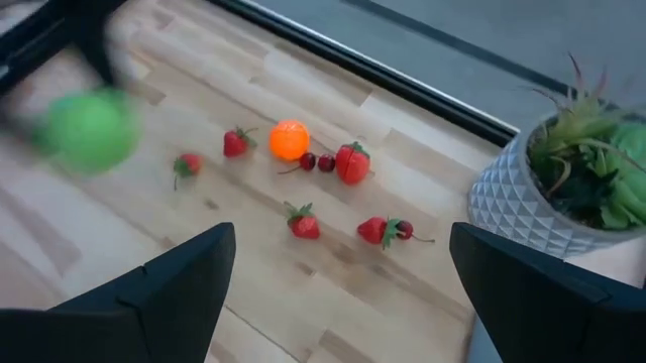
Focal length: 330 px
range to the white pot at pixel x=525, y=192 from gripper tips (inches): 9.9
